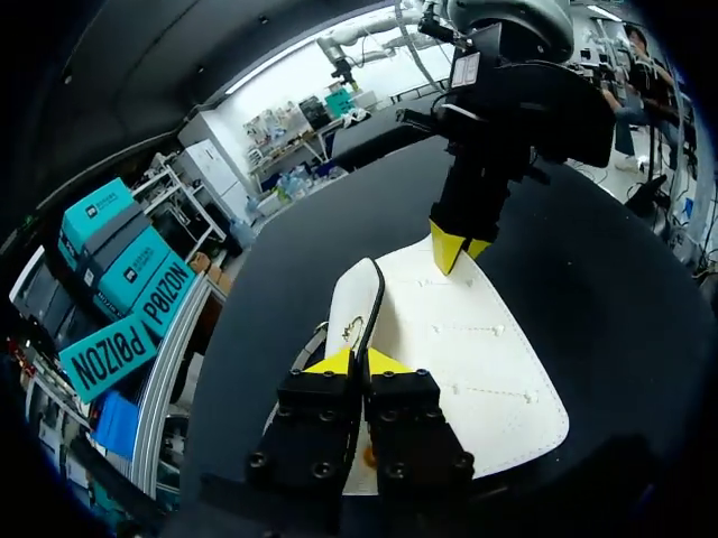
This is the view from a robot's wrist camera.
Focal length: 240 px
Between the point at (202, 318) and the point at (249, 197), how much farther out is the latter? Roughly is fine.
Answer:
332 cm
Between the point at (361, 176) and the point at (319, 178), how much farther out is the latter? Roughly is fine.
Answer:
339 cm
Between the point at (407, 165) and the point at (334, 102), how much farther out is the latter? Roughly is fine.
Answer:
316 cm
